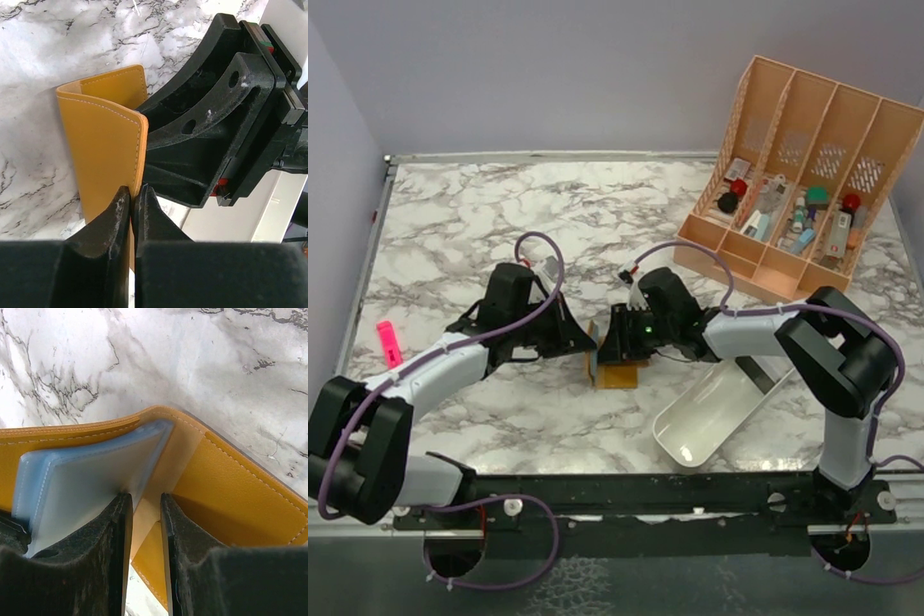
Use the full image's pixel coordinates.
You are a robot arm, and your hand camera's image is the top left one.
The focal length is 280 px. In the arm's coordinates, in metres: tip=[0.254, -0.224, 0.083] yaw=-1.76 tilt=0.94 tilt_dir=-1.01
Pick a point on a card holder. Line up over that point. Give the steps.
Card holder: at (104, 154)
Spot straight below the gripper: (101, 177)
Error right in the picture ≈ -0.008 m
Error up in the picture ≈ 0.020 m
Picture right, in the arm's axes = (cos(yaw), sin(yaw)) = (cos(-1.76), sin(-1.76)) = (-0.188, -0.982)
Picture up, in the arm's axes = (-sin(yaw), cos(yaw)) = (0.982, -0.188)
Move = error right × picture right + error up × picture up = -0.008 × (-0.188, -0.982) + 0.020 × (0.982, -0.188) = (0.021, 0.004) m
Goal = tip + move = (0.254, -0.224) + (0.021, 0.004) = (0.275, -0.220) m
Length of the move = √(0.021² + 0.004²) = 0.021 m
Lined up before moving (within 0.02 m)? 0.021 ≥ 0.02, so no
